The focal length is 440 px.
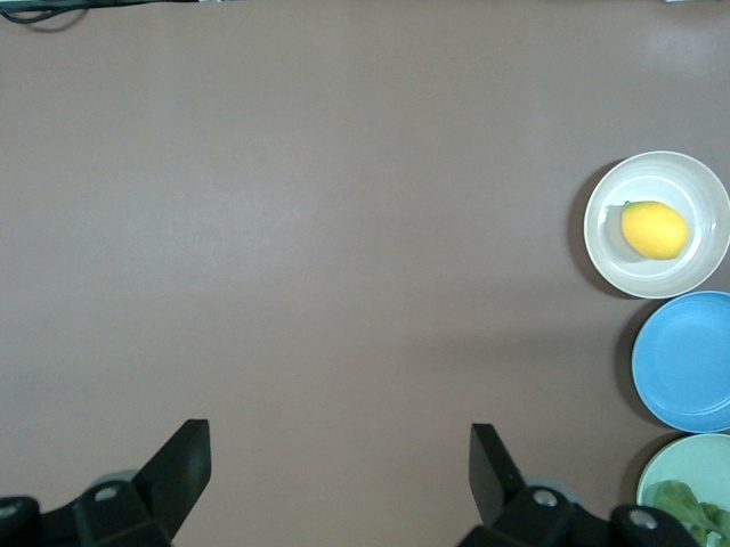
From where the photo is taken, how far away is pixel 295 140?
611 millimetres

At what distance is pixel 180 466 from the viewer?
0.416ft

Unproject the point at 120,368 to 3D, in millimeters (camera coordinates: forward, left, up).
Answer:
(636, 360, -131)

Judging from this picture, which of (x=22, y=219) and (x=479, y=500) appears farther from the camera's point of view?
(x=22, y=219)

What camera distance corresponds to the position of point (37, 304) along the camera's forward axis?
2.070ft

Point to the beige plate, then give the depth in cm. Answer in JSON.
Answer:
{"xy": [605, 245], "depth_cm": 60.6}

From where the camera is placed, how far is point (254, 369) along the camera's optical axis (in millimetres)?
634

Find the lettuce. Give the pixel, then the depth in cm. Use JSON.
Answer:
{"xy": [689, 506], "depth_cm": 61.2}

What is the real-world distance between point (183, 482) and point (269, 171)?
0.535 m

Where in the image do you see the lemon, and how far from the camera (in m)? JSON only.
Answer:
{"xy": [655, 228], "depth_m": 0.534}

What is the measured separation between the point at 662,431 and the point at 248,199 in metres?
0.678

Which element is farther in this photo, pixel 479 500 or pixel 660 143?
pixel 660 143

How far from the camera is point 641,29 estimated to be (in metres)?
0.595

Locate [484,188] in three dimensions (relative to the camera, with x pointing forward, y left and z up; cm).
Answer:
(61.3, -16.0, 12.5)

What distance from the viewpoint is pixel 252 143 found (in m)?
0.612

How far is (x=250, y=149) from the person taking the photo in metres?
0.612

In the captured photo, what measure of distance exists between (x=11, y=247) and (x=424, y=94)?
0.623 m

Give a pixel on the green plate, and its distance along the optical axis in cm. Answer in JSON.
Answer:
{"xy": [662, 467], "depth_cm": 62.6}

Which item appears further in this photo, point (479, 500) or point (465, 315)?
point (465, 315)

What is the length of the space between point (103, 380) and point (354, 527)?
426mm

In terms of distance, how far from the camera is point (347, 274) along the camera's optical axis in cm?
62.3
